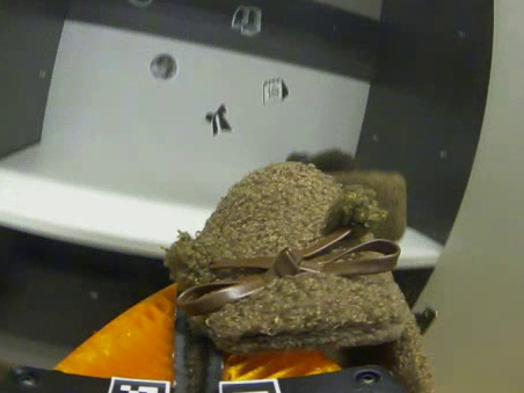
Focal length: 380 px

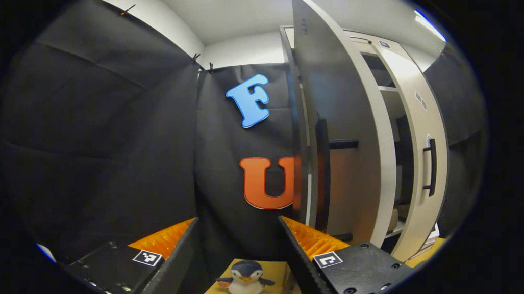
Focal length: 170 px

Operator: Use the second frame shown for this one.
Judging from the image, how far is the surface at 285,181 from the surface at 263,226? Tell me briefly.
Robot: Roughly 318 millimetres in a straight line.
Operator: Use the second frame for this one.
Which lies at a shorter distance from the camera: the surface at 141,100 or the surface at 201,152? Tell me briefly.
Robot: The surface at 141,100 is closest.
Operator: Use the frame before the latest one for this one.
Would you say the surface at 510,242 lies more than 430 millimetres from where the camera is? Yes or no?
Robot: No.
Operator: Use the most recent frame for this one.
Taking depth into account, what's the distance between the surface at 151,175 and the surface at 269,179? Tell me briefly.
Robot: roughly 614 millimetres
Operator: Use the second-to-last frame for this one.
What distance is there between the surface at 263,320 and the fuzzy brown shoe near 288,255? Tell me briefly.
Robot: Approximately 24 millimetres.
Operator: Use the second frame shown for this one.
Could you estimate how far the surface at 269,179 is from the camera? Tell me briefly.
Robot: Around 902 millimetres.
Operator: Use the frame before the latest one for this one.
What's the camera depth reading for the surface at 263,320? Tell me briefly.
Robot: Close to 98 millimetres.
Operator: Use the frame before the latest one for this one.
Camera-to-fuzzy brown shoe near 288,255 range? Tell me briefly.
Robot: Depth: 112 millimetres.
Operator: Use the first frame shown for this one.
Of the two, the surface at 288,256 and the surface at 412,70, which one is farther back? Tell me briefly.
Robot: the surface at 412,70
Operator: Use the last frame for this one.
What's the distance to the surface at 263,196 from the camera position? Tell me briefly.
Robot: Around 865 millimetres.
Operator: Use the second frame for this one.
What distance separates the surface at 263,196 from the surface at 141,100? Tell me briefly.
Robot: Straight line: 803 millimetres.
